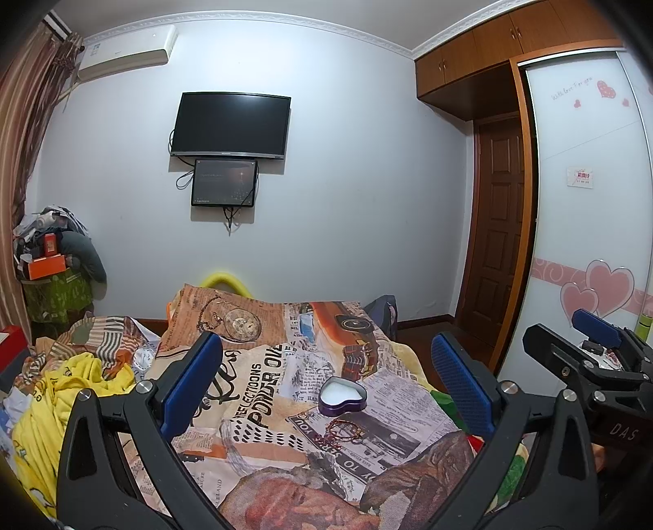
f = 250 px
Question: Can you tell how far the surface at x=428, y=164 is from the camera? (in metres) Digits only.
Answer: 1.87

Question: What's the camera's distance to the surface at x=202, y=274? (in metres) Digits only.
Answer: 1.49

Question: How far off is the surface at x=508, y=250 from the surface at x=211, y=222? (in metres) Digits only.
Answer: 2.21

Question: what depth is the surface at x=274, y=186 at
(in metres) Digits only.
Answer: 1.53

Question: how far away is the surface at x=518, y=187 from the surface at x=148, y=121
(in metres) Digits only.
Answer: 2.75

Question: The surface at x=211, y=222 — depth? (in metres) Digits only.
Answer: 1.45

